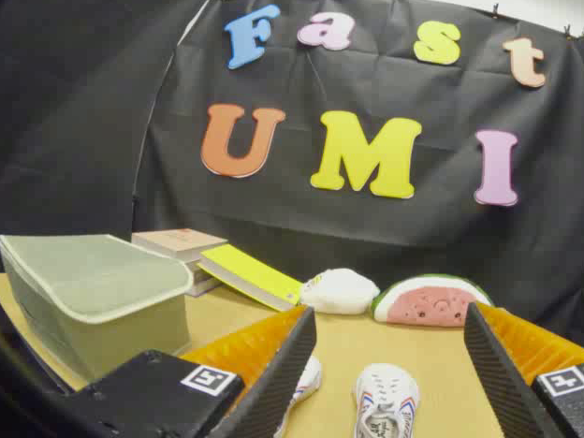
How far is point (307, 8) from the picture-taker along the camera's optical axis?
1.078m

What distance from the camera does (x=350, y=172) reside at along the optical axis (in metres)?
1.007

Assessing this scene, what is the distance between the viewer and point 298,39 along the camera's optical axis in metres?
1.080

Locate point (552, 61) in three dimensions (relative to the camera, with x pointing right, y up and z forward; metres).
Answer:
(1.026, 0.754, 0.723)

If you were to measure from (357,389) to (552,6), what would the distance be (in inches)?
75.05

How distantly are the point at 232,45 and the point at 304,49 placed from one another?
371mm

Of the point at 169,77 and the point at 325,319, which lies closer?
the point at 325,319

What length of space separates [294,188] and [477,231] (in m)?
0.662

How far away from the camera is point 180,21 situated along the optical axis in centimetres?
111.5

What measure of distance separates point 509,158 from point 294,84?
88.5cm

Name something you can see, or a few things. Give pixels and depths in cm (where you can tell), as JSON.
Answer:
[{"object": "storage box", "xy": [92, 302]}, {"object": "watermelon slice toy", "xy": [431, 302], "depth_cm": 61.7}]

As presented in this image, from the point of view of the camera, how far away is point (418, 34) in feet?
3.028

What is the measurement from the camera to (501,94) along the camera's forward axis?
831 millimetres

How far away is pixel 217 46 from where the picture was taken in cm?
118.6

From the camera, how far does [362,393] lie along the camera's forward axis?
12.17 inches

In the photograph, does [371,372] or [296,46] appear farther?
[296,46]

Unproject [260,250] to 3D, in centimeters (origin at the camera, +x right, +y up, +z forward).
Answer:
(-11.6, -12.7, 107.1)

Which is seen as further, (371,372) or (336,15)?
(336,15)
